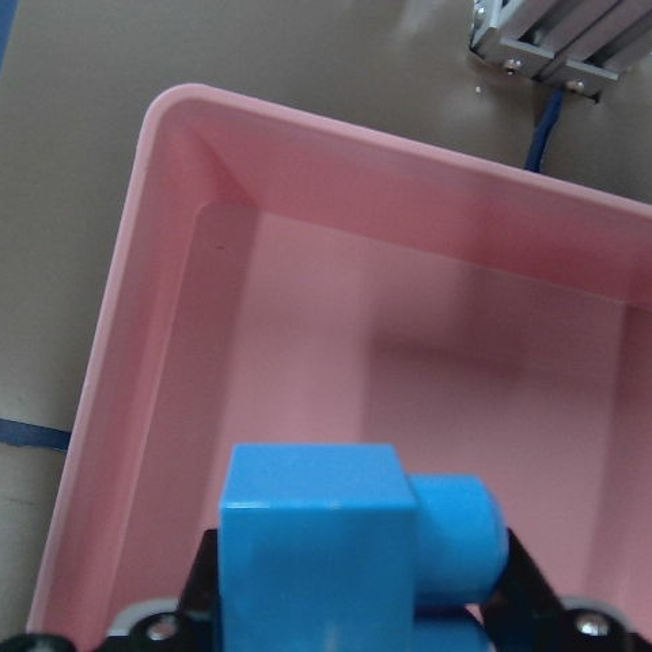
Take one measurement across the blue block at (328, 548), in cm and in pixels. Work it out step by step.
Actual span ≈ 3.6 cm
Opposite edges: (220, 548), (414, 548)
Span in pixels = 414 − 220 = 194 px
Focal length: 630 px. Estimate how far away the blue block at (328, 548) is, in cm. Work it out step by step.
Distance from the camera = focal length × actual span / span in pixels = 630 × 3.6 / 194 = 11.7 cm
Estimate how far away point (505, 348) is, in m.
0.297
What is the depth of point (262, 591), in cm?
11.8
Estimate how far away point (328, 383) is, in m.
0.285
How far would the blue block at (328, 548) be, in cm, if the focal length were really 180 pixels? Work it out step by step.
Distance from the camera = focal length × actual span / span in pixels = 180 × 3.6 / 194 = 3.3 cm
